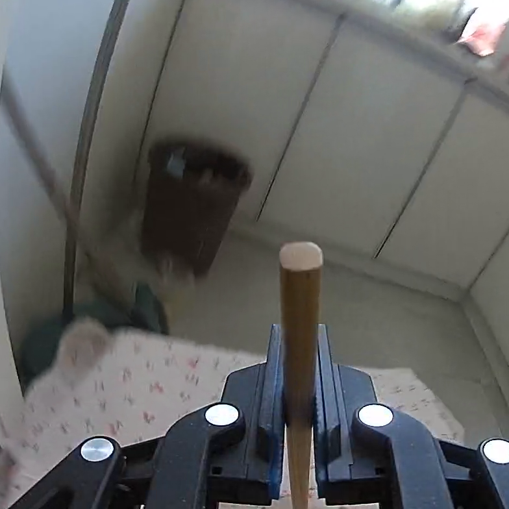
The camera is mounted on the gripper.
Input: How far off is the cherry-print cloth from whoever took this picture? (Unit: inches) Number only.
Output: 17.0
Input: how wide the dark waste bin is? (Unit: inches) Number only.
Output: 8.7
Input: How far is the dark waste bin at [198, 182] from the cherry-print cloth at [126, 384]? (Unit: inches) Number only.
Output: 20.8
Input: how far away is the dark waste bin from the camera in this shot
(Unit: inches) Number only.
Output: 34.0
